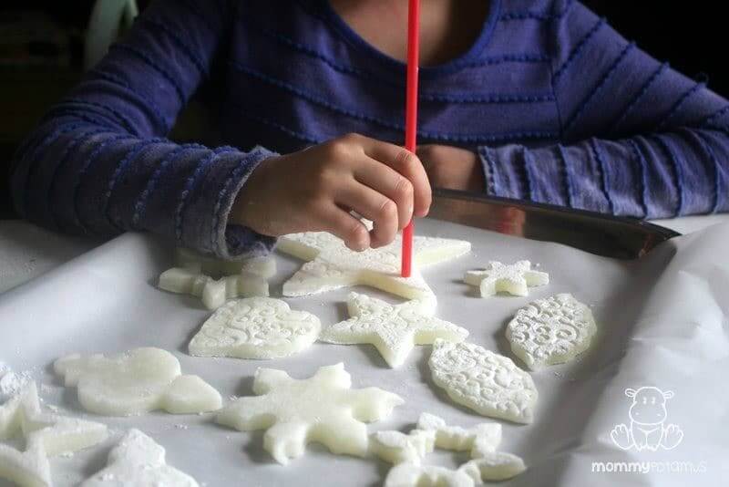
- What's the biggest dimension of the star-shaped dough seen at [363, 264]? Answer in a sentence.
- In real life, the star-shaped dough seen at [363, 264] is about 9.9 centimeters long.
- Give an estimate of the overall length of the white dough shape seen at [309, 412]. Answer in a sentence.
- The overall length of the white dough shape seen at [309, 412] works out to 7.9 centimeters.
- Longest side of the oval ornament dough seen at [255, 330] — how long? Answer in a sentence.
- The real-world length of the oval ornament dough seen at [255, 330] comes to approximately 6.1 centimeters.
- Please give distance of the oval ornament dough seen at [255, 330] from the white dough shape seen at [309, 412]. Answer in a sentence.
- The estimated distance from the white dough shape seen at [309, 412] to the oval ornament dough seen at [255, 330] is 7.2 centimeters.
